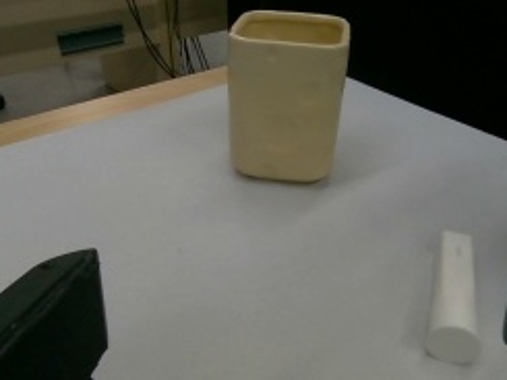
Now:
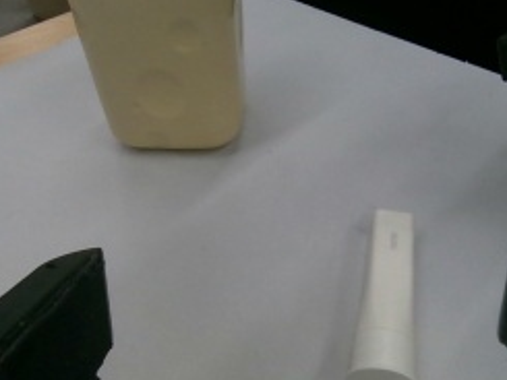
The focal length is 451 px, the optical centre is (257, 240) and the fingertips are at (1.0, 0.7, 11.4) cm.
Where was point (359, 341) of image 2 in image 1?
[434, 314]
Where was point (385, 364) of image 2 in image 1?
[458, 325]
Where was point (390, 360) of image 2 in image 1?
[460, 323]
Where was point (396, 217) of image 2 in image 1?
[459, 237]
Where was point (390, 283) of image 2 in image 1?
[457, 277]
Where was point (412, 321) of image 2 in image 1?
[475, 304]
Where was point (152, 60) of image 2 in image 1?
[280, 109]
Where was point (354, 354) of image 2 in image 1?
[431, 322]
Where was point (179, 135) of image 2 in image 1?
[286, 168]
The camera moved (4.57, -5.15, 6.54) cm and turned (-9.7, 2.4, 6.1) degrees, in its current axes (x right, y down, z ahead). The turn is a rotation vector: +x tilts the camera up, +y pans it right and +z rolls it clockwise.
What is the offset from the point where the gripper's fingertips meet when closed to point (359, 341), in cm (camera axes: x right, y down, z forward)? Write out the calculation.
Same point in image 1: (434, 314)
Lens distortion: small
Without the rotation = (434, 314) rotated by (9.7, -2.4, -6.1) degrees = (414, 219)
Parallax in y = 219 − 341 = -122 px
Pixels from centre = 219 − 240 = -21 px
Depth = (focal length × move down − pixels from centre × move ahead) / parallax = (451 × (-5.15) − (-21) × 6.54) / (-122) = (-2322.65 − (-137.34)) / (-122) = -2185.31 / (-122) = 17.9 cm
Right of the camera = (x − centre x) × depth / focal length = (359 − 257) × 17.9 / 451 = 4.0 cm
Down from the camera = (y − centre y) × depth / focal length = (341 − 240) × 17.9 / 451 = 4.0 cm
From the fingertips = (right, down, depth) − fingertips = (4.0, 4.0, 17.9) − (1.0, 0.7, 11.4) = (3.0, 3.3, 6.5) cm
Would closing now pinch that exact spot? no
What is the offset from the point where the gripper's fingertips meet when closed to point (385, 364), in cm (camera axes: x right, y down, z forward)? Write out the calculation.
Same point in image 1: (458, 325)
Lens distortion: small
Without the rotation = (458, 325) rotated by (9.7, -2.4, -6.1) degrees = (437, 227)
Parallax in y = 227 − 364 = -137 px
Pixels from centre = 227 − 240 = -13 px
Depth = (focal length × move down − pixels from centre × move ahead) / parallax = (451 × (-5.15) − (-13) × 6.54) / (-137) = (-2322.65 − (-85.02)) / (-137) = -2237.63 / (-137) = 16.3 cm
Right of the camera = (x − centre x) × depth / focal length = (385 − 257) × 16.3 / 451 = 4.6 cm
Down from the camera = (y − centre y) × depth / focal length = (364 − 240) × 16.3 / 451 = 4.5 cm
From the fingertips = (right, down, depth) − fingertips = (4.6, 4.5, 16.3) − (1.0, 0.7, 11.4) = (3.6, 3.8, 4.9) cm
Would closing now pinch that exact spot? no
